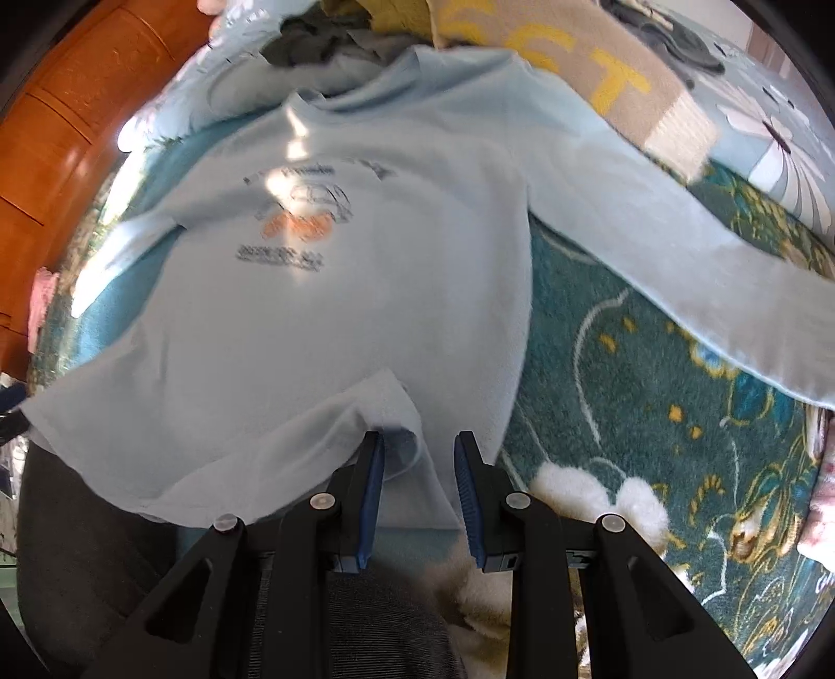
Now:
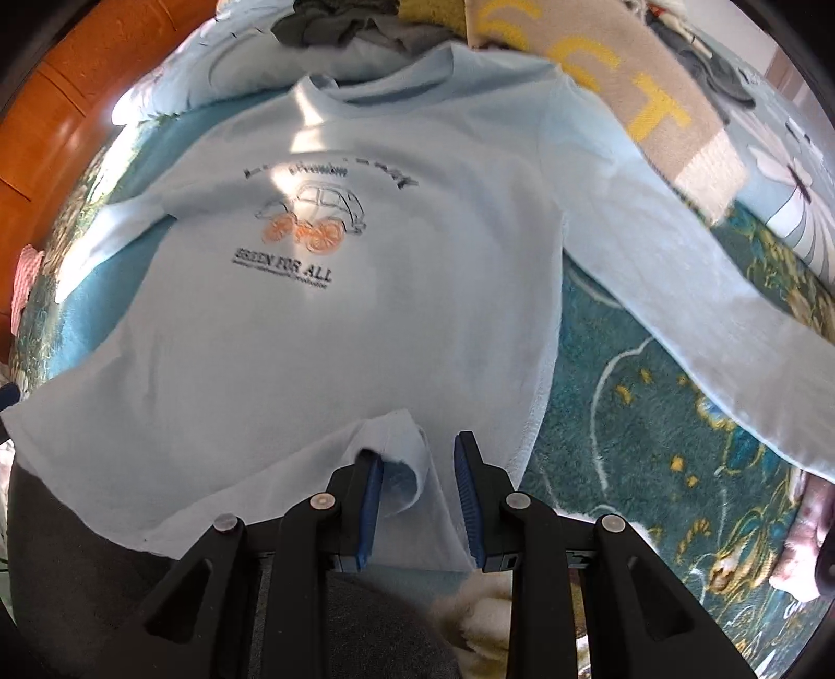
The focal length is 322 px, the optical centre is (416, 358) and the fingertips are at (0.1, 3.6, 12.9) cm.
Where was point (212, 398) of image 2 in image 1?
[216, 375]
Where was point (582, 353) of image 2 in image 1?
[559, 307]
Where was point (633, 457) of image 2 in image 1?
[625, 407]
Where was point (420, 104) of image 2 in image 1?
[397, 106]
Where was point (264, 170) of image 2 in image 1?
[261, 175]
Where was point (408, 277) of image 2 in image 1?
[392, 254]
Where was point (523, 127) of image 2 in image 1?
[491, 114]
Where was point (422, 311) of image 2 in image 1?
[404, 280]
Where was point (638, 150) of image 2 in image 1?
[603, 121]
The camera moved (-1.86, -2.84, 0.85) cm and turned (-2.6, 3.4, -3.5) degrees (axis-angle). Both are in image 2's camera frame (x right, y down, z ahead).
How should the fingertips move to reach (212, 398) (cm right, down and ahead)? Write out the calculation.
Match in image 1: (216, 375)
Lens distortion: too large to triangulate
Estimated depth ≈ 17.4 cm
Right of the camera ≈ -13.0 cm
Down from the camera ≈ 2.6 cm
From the fingertips = (right, down, depth) - fingertips = (-13.0, 2.6, 17.4) - (0.1, 3.6, 12.9) = (-13.1, -1.0, 4.5) cm
Between the fingers? no
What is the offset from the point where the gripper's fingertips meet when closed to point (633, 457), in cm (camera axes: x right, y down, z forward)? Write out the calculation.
Match in image 1: (625, 407)
Lens distortion: too large to triangulate
Estimated depth ≈ 13.7 cm
Right of the camera ≈ 11.6 cm
Down from the camera ≈ 5.3 cm
From the fingertips = (right, down, depth) - fingertips = (11.6, 5.3, 13.7) - (0.1, 3.6, 12.9) = (11.5, 1.7, 0.8) cm
Between the fingers? no
